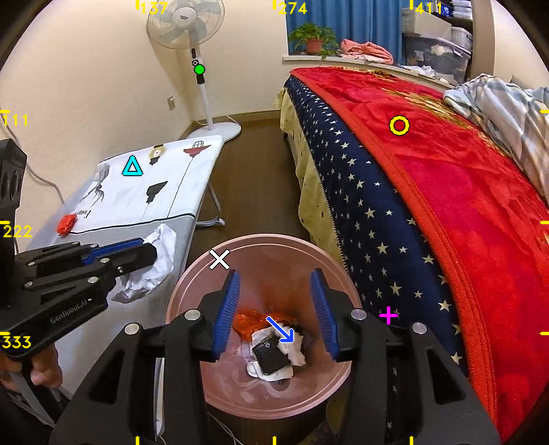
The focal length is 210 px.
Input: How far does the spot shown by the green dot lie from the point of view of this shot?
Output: 963 millimeters
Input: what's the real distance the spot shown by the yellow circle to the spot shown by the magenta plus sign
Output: 265 millimeters
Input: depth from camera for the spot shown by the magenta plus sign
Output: 153 millimeters
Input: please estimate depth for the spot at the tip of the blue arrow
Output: 380 millimeters
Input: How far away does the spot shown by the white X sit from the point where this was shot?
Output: 304 millimeters
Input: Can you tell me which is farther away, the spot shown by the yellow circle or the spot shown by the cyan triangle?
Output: The spot shown by the cyan triangle
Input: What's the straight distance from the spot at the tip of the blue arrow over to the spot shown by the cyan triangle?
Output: 630 millimeters
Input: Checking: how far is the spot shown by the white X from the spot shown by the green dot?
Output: 1249 millimeters
